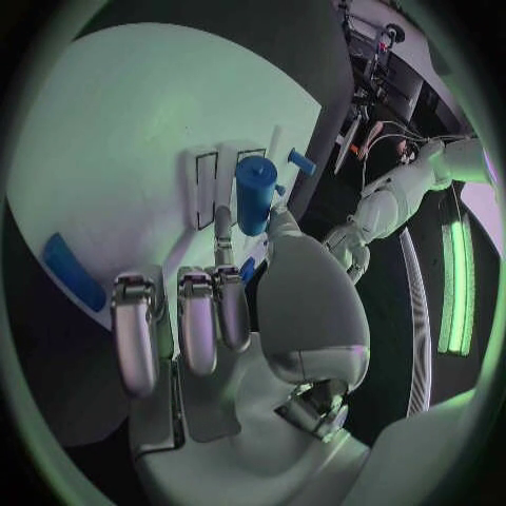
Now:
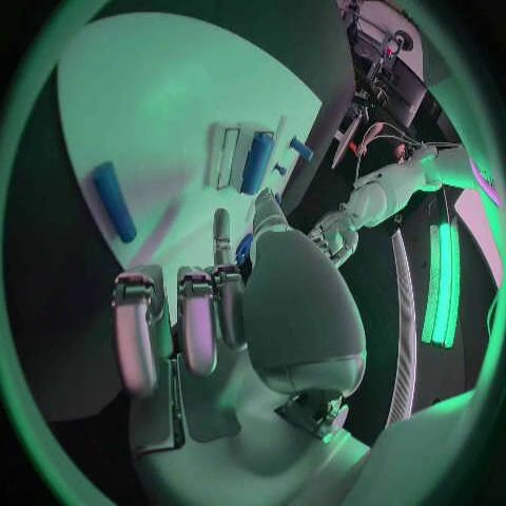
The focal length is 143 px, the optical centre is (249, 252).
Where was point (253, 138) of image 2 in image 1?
[237, 161]
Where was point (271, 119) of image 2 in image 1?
[261, 133]
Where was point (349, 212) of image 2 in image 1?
[358, 225]
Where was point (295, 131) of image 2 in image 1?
[293, 142]
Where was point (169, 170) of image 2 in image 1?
[133, 220]
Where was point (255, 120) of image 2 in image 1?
[241, 137]
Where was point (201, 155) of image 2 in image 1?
[173, 193]
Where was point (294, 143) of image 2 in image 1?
[293, 157]
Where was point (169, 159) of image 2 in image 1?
[130, 209]
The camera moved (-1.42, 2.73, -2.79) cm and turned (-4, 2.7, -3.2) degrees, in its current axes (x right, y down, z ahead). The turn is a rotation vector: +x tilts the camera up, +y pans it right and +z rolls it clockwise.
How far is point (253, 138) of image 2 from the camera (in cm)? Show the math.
Match in image 1: (237, 161)
Lens distortion: too large to triangulate
Depth ≈ 12.7 cm
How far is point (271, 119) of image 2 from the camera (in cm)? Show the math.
Match in image 1: (261, 133)
Lens distortion: too large to triangulate
Depth ≈ 15.4 cm
